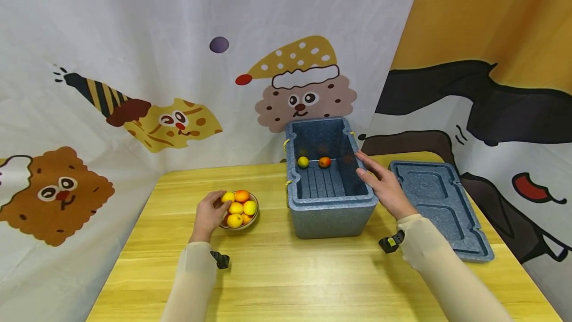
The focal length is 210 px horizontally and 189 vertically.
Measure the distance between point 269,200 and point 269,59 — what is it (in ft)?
1.45

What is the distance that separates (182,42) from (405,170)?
69.8 centimetres

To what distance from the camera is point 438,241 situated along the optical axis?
0.35 metres

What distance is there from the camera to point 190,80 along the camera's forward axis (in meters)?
0.47

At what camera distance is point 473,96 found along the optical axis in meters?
0.54

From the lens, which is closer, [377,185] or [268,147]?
[377,185]

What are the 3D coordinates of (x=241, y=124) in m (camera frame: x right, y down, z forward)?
(-0.123, -0.115, 0.597)

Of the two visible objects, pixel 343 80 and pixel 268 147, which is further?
pixel 268 147

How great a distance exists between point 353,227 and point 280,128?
357mm

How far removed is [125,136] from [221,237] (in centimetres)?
41.0

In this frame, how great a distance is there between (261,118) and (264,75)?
13.9 cm

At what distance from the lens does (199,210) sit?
1.689 ft

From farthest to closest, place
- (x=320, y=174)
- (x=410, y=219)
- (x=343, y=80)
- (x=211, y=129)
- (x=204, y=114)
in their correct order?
(x=320, y=174)
(x=211, y=129)
(x=204, y=114)
(x=343, y=80)
(x=410, y=219)

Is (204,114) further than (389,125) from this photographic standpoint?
No

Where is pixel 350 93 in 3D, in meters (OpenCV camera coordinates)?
(0.168, -0.191, 0.534)

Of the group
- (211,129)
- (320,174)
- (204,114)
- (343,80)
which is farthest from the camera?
(320,174)

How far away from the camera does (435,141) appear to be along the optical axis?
2.387 feet

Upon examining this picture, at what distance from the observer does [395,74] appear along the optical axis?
49.0cm

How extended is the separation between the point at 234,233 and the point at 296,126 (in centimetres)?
38.5

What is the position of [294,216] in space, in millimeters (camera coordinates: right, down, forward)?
(21, 132, 451)

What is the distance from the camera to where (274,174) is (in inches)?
29.50

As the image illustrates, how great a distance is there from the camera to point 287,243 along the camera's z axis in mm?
565

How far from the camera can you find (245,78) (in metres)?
0.47
